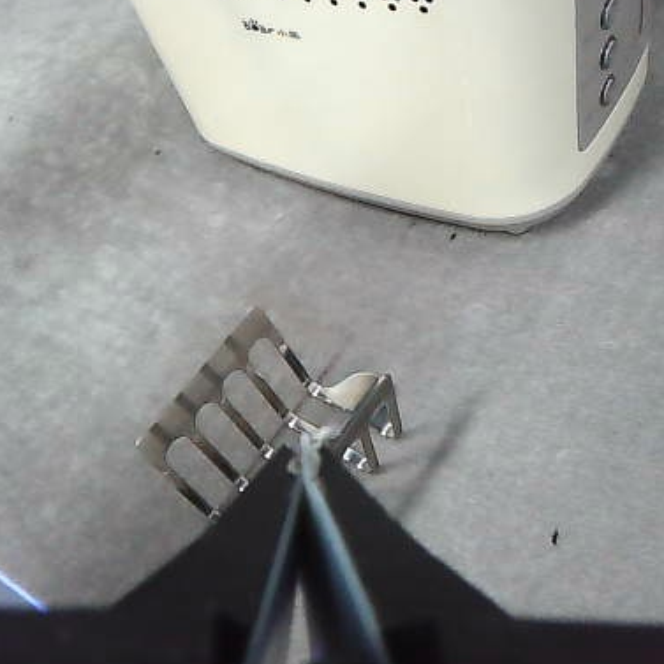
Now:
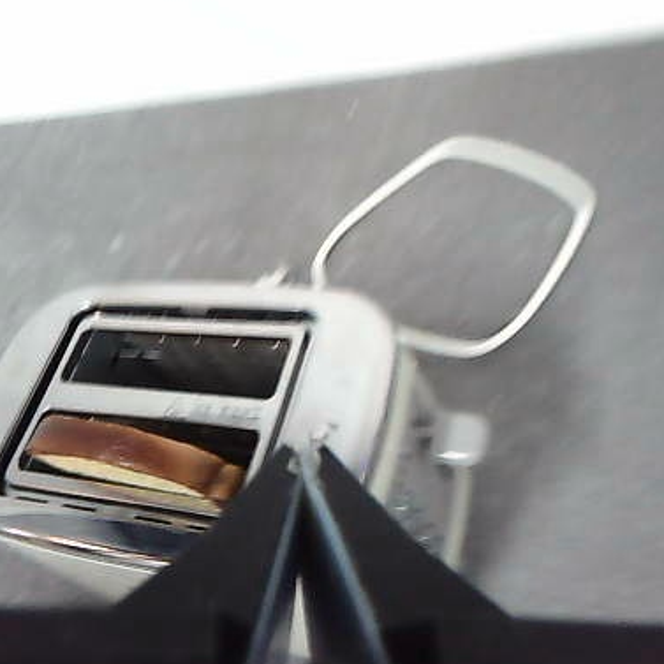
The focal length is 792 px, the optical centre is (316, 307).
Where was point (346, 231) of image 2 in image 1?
out of view
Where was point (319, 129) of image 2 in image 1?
out of view
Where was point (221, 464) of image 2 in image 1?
out of view
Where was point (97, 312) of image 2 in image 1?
out of view
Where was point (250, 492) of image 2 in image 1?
on the gripper
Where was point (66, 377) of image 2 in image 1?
out of view
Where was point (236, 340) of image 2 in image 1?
out of view
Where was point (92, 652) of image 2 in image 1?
on the gripper
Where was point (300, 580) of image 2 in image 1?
on the gripper
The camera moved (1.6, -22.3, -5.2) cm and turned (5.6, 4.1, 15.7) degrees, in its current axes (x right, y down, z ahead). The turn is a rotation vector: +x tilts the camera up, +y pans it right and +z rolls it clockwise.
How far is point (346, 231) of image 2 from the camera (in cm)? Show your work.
Match in image 1: out of view, so can't triangulate
Depth by eye ≈ 67.5 cm
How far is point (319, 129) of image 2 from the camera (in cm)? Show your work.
Match in image 1: out of view, so can't triangulate
Depth by eye ≈ 75.5 cm
